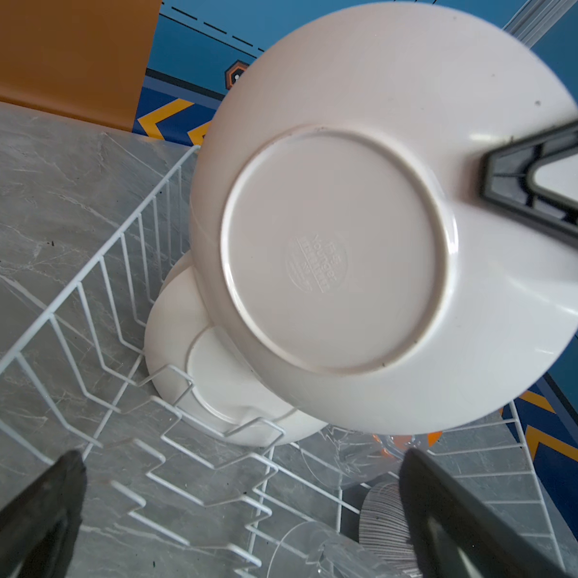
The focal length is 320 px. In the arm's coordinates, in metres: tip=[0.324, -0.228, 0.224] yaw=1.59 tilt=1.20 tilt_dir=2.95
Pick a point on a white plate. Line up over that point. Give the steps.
White plate: at (396, 306)
Where the gripper would land: (105, 530)
Error right in the image ≈ 0.061 m
Error up in the image ≈ 0.059 m
Image right, in the arm's axes = (cos(yaw), sin(yaw)) = (cos(1.59), sin(1.59)) = (-0.019, 1.000)
Image up, in the arm's axes = (-sin(yaw), cos(yaw)) = (-1.000, -0.019)
Move = error right * image right + error up * image up = 0.061 * (-0.019, 1.000) + 0.059 * (-1.000, -0.019) = (-0.060, 0.060) m
New position = tip + move = (0.324, -0.228) + (-0.060, 0.060) = (0.264, -0.168) m
Distance to move = sqrt((-0.060)^2 + 0.060^2) = 0.085 m
Lined up to begin with (within 0.02 m)? 0.085 >= 0.02, so no
